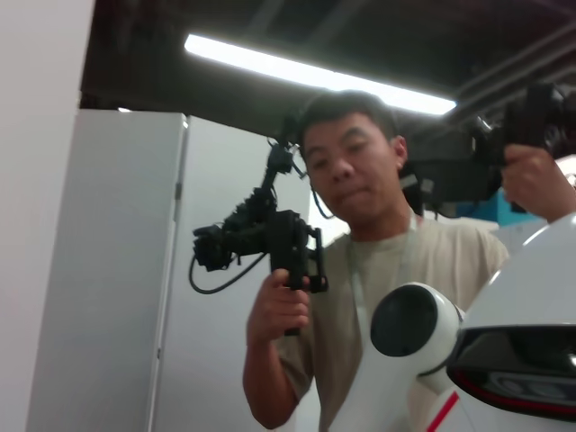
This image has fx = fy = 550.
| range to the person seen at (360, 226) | 92.6 centimeters |
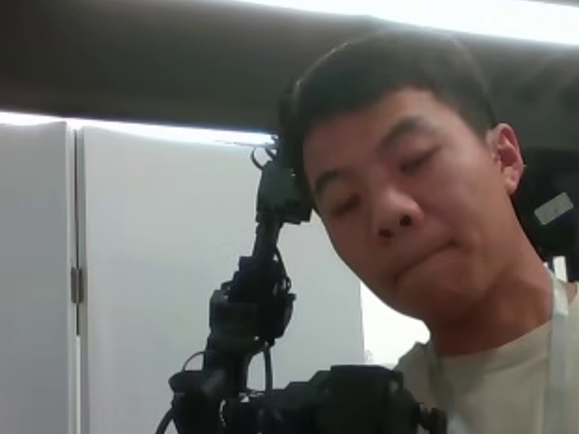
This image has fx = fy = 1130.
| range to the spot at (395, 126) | 82.9 centimeters |
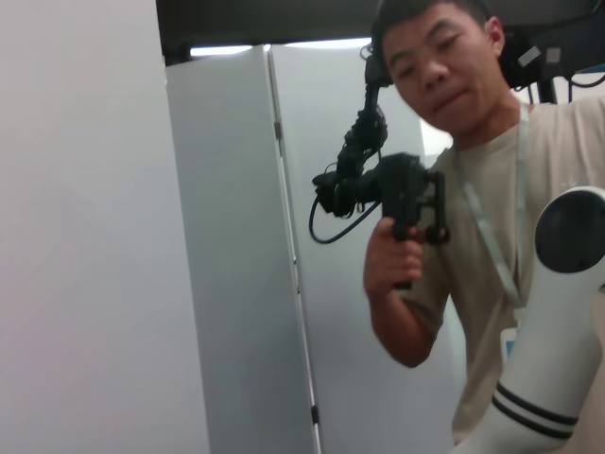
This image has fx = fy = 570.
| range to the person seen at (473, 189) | 85.2 centimeters |
